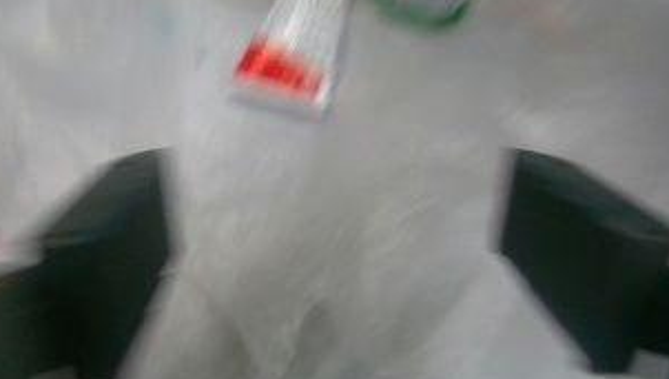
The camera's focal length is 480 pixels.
Out of the spot at [291, 369] and the spot at [182, 72], closest to the camera is the spot at [291, 369].
The depth at the spot at [661, 244] is 3in.
In camera coordinates, the spot at [419, 251] has a depth of 5in.
The distance from the camera to the spot at [663, 63] is 8in.
